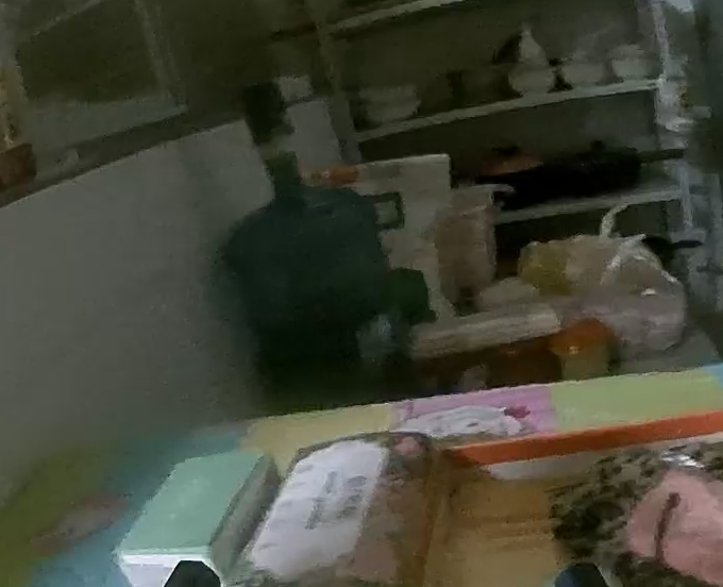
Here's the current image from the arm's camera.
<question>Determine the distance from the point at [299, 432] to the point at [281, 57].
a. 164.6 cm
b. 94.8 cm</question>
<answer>a. 164.6 cm</answer>
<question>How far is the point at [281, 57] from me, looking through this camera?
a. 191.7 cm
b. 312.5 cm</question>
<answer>a. 191.7 cm</answer>
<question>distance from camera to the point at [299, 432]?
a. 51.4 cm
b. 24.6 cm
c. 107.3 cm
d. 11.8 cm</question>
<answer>a. 51.4 cm</answer>
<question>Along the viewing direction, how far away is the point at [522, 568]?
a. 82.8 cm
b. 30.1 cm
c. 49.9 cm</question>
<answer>b. 30.1 cm</answer>
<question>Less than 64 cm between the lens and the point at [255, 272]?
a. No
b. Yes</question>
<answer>a. No</answer>
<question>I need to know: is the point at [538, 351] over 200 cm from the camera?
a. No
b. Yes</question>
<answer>a. No</answer>
